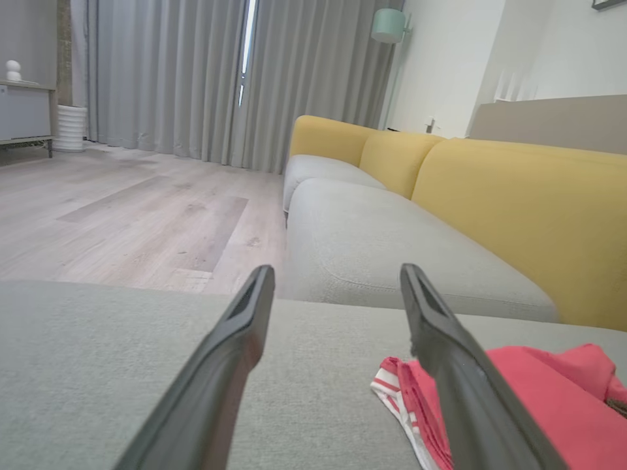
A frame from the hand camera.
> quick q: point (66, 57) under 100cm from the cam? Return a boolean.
false
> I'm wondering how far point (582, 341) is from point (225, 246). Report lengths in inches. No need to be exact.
approximately 51in
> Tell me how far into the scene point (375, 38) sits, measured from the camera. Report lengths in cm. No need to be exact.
approximately 297cm
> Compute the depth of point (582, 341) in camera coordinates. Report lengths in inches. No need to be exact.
approximately 16in
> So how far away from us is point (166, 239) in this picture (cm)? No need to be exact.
approximately 141cm
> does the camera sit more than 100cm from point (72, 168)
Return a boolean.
true
